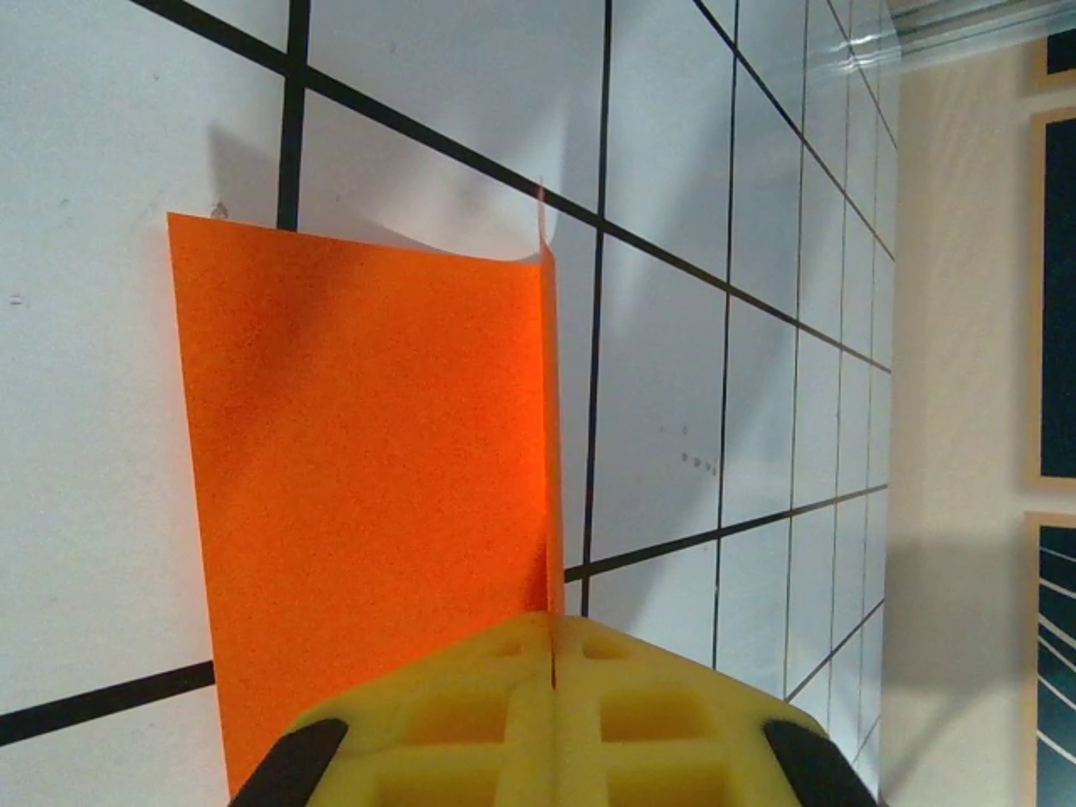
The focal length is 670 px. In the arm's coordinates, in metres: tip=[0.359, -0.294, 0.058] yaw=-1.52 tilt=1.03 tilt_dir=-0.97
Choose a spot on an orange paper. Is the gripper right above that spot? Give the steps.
Orange paper: at (372, 385)
Spot straight below the gripper: (348, 599)
Offset right in the image ≈ 0.004 m
Offset up in the image ≈ 0.039 m
Image right, in the arm's axes = (cos(yaw), sin(yaw)) = (cos(-1.52), sin(-1.52)) = (0.051, -0.999)
Image up, in the arm's axes = (-sin(yaw), cos(yaw)) = (0.999, 0.051)
Move = offset right × image right + offset up × image up = 0.004 × (0.051, -0.999) + 0.039 × (0.999, 0.051) = (0.039, -0.002) m
New position = tip + move = (0.359, -0.294) + (0.039, -0.002) = (0.398, -0.296) m
Distance to move = √(0.039² + (-0.002)²) = 0.039 m
Lined up (within 0.02 m)? 0.039 ≥ 0.02, so no
